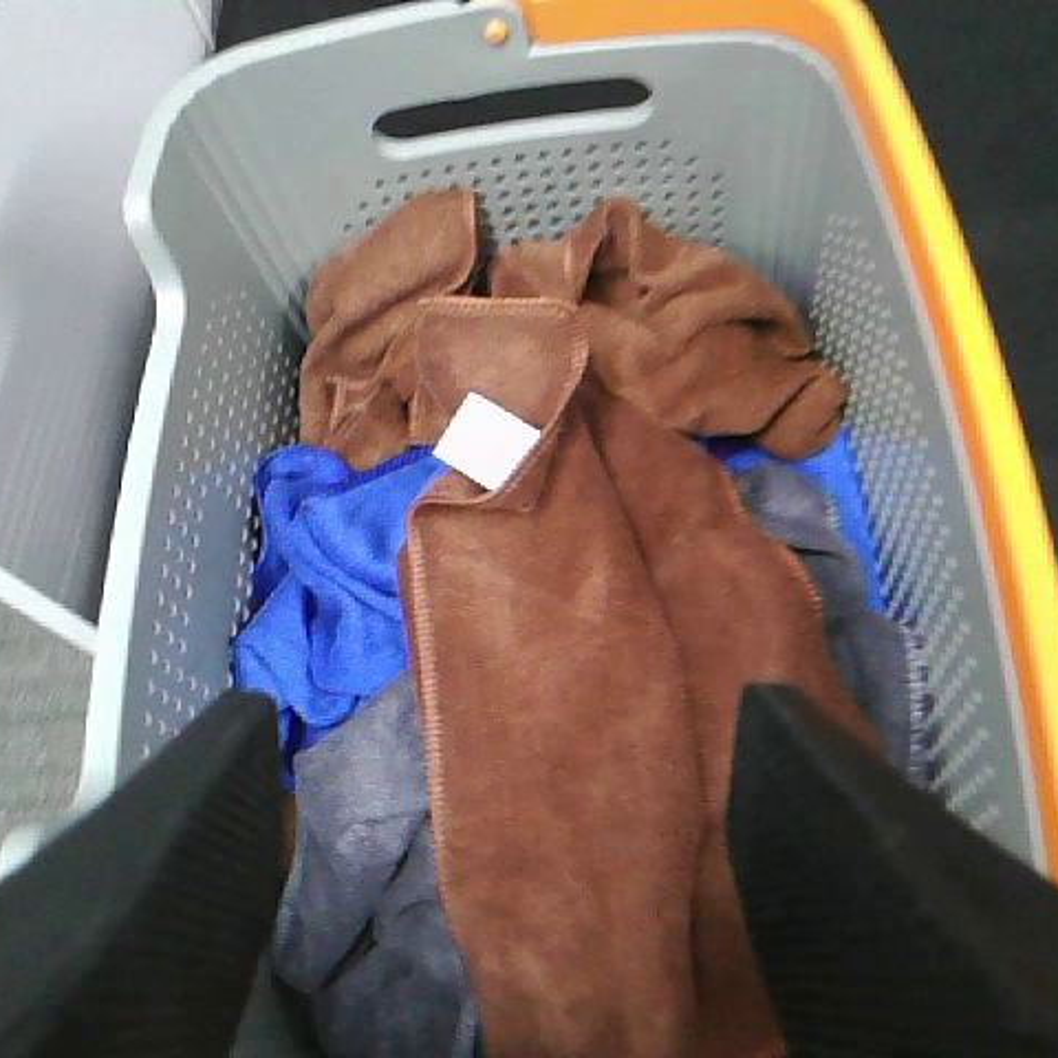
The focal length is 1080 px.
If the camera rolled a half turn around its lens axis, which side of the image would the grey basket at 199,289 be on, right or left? right
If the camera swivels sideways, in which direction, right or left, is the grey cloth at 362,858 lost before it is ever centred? right
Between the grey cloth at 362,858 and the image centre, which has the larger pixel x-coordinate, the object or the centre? the centre
